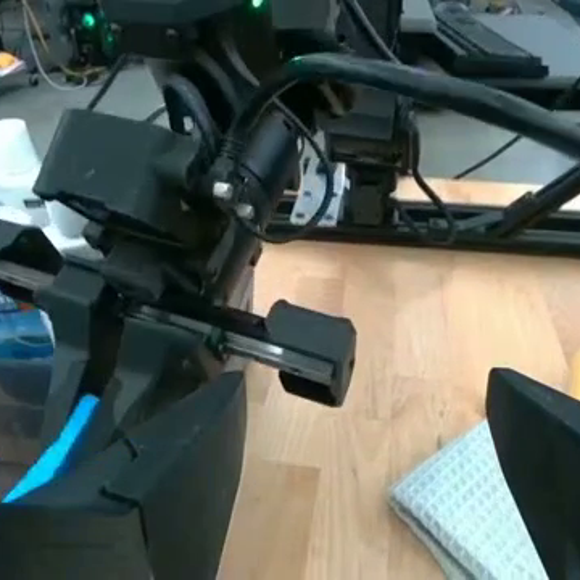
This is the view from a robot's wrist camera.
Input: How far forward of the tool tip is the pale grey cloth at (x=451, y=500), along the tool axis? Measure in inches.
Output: Roughly 5.7 in
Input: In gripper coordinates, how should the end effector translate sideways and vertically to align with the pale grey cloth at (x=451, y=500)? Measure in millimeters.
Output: Right: 68 mm, down: 159 mm
